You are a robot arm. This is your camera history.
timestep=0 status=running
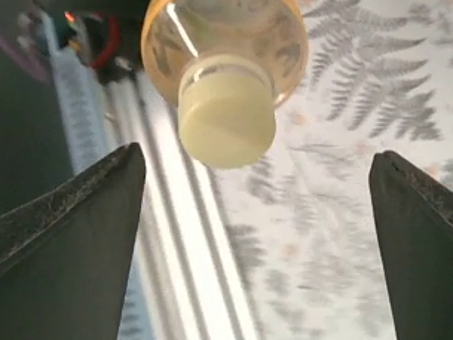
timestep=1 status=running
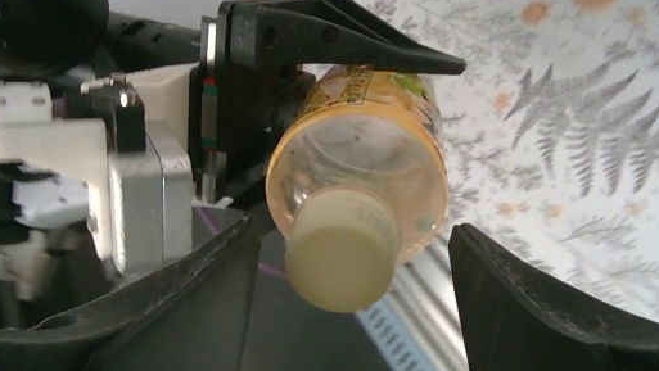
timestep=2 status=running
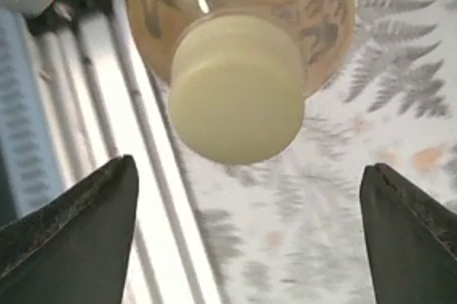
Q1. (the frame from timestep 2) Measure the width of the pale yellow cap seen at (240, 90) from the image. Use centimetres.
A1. 3.0cm

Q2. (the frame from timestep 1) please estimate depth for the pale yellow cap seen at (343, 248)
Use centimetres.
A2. 13.7cm

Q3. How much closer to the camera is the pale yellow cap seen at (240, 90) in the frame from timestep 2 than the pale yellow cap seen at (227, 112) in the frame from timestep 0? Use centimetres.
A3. 5.0cm

